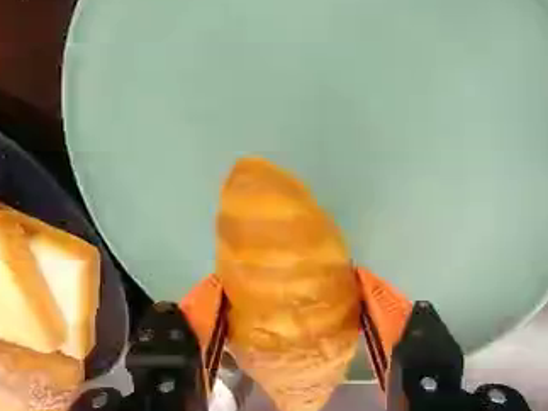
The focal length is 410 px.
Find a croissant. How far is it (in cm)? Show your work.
Position in the image: (285, 274)
Endpoints: (227, 296), (353, 277)
Apparent span = √((353 - 227)² + (296 - 277)²) = 127 px
Actual span ≈ 5.3 cm
Depth = focal length × actual span / apparent span = 410 × 5.3 / 127 = 17.1 cm
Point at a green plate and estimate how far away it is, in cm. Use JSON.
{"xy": [316, 11], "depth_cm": 16.1}
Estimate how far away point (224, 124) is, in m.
0.200
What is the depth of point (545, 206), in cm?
16.9
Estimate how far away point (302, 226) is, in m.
0.161
